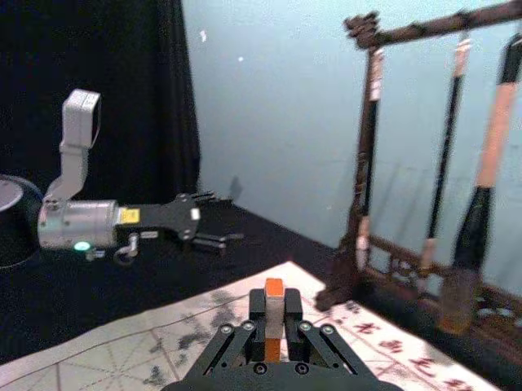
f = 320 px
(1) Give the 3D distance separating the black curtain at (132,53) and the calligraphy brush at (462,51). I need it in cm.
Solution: 83.9 cm
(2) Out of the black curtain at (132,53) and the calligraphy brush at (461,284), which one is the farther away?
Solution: The black curtain
